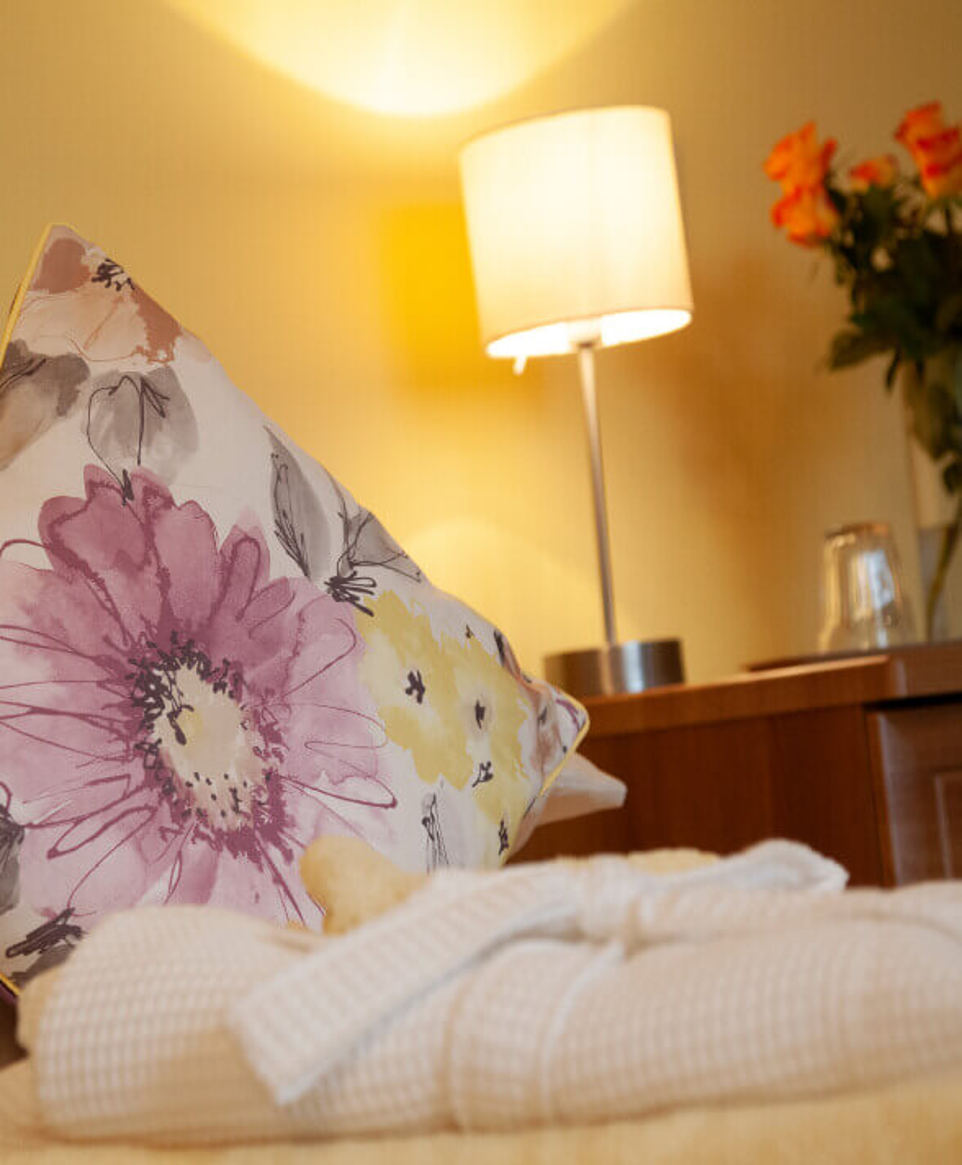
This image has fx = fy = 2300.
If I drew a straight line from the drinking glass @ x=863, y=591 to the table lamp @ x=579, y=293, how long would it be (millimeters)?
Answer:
approximately 317 mm
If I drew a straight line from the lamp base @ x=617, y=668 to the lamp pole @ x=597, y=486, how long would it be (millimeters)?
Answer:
approximately 156 mm
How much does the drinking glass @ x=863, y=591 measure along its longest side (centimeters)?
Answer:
approximately 9.7 cm
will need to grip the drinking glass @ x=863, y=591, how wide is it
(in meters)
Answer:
approximately 0.062 m
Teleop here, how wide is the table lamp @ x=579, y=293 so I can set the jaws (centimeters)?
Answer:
approximately 15.0 cm
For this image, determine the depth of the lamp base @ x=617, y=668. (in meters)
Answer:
approximately 1.690 m
